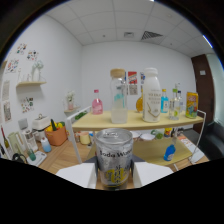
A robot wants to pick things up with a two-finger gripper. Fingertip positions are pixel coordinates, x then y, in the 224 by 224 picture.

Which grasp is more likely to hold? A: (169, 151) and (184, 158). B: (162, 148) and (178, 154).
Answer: B

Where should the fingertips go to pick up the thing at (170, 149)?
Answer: [[164, 153], [176, 150]]

